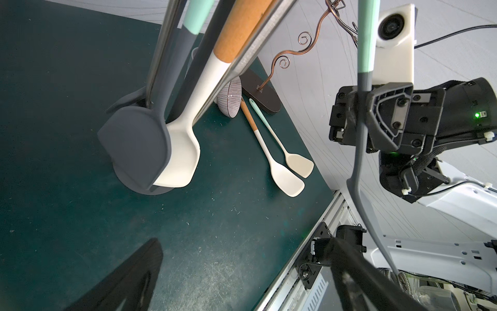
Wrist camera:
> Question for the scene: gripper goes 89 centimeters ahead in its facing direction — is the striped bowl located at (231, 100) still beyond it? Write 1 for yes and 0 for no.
0
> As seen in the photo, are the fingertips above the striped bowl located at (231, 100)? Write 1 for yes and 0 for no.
0
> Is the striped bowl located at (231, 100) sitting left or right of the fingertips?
left
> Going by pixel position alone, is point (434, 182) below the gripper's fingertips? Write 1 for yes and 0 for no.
0
